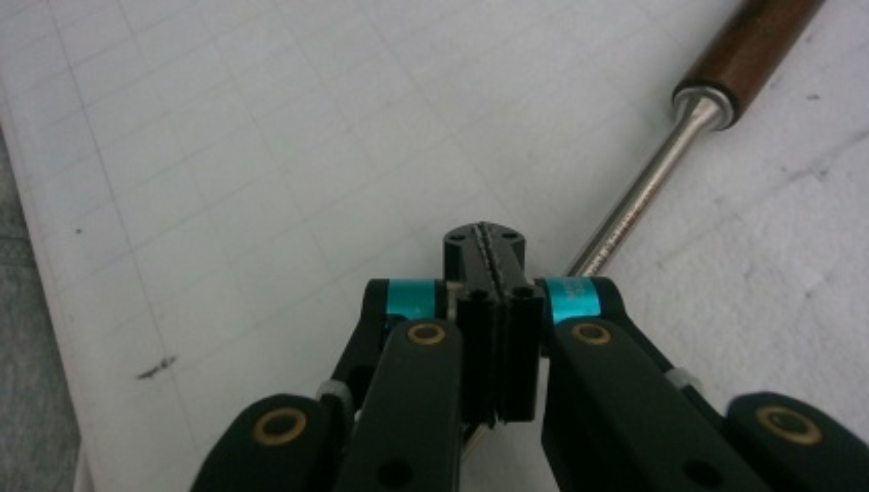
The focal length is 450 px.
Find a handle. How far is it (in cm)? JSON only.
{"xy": [734, 66], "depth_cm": 11.3}
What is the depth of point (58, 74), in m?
0.154
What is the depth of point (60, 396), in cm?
18.5
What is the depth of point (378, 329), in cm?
7.9
